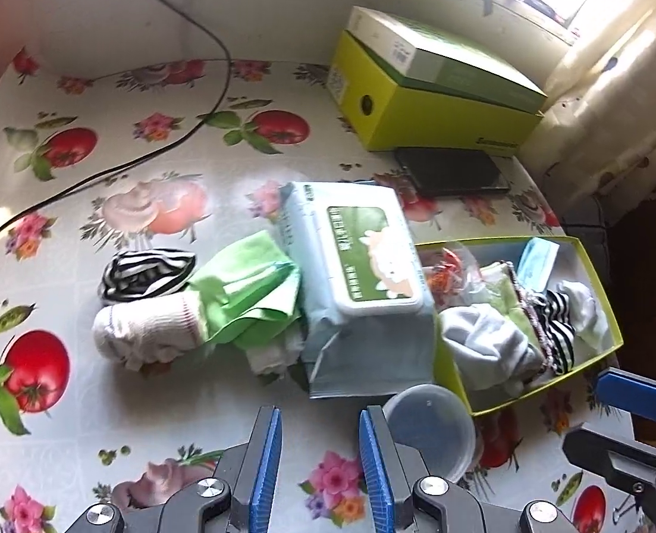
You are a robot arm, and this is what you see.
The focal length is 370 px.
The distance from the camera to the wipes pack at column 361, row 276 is 241 mm.
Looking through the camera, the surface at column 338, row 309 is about 228 mm away.
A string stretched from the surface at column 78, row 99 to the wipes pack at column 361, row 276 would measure 432 mm.
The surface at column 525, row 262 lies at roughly 339 mm from the camera.
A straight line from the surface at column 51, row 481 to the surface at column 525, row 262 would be 464 mm long.
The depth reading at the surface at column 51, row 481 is 172 mm.
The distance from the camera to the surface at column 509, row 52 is 489 mm.
